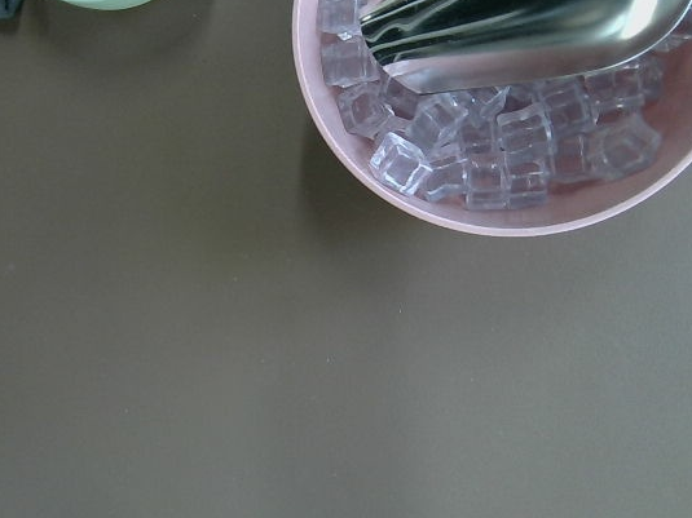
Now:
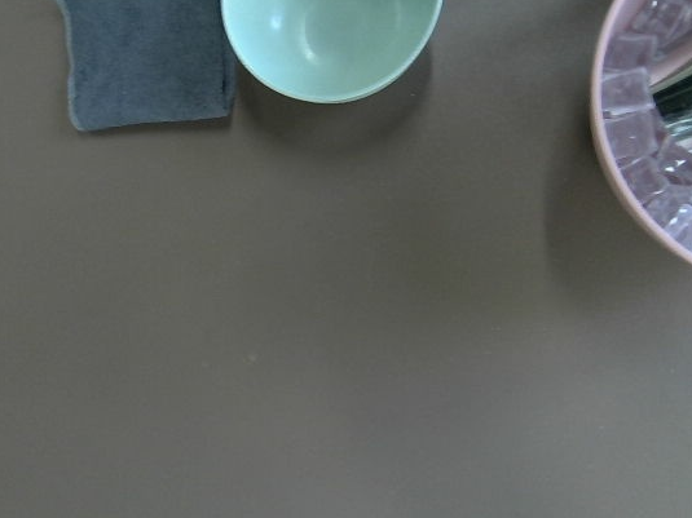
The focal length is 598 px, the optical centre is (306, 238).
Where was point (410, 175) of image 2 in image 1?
[182, 95]
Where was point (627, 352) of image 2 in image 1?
[364, 289]
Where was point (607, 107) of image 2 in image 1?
[331, 29]
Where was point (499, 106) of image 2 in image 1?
[274, 33]
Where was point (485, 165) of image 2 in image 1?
[253, 92]
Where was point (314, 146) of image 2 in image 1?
[94, 58]
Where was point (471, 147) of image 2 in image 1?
[242, 73]
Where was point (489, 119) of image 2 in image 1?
[262, 45]
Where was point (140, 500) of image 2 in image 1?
out of view
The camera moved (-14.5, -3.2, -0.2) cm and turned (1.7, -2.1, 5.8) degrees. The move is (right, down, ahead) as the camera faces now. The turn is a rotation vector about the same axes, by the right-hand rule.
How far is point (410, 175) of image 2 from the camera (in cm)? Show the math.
In image 1: (182, 95)
Lens distortion: small
Without the rotation = (182, 95) rotated by (-1.7, 2.1, -5.8) degrees = (193, 127)
Disparity in x = 193 - 410 = -217 px
Pixels from centre = 193 - 306 = -113 px
Depth = (focal length * move right - pixels from centre * move ahead) / disparity = (598 * (-14.5) - (-113) * (-0.2)) / (-217) = (-8671 - 22.6) / (-217) = -8693.6 / (-217) = 40.1 cm
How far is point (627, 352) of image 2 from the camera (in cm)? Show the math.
In image 1: (364, 289)
Lens distortion: small
Without the rotation = (364, 289) rotated by (-1.7, 2.1, -5.8) degrees = (392, 300)
Disparity in x = 392 - 627 = -235 px
Pixels from centre = 392 - 306 = 86 px
Depth = (focal length * move right - pixels from centre * move ahead) / disparity = (598 * (-14.5) - 86 * (-0.2)) / (-235) = (-8671 - (-17.2)) / (-235) = -8653.8 / (-235) = 36.8 cm
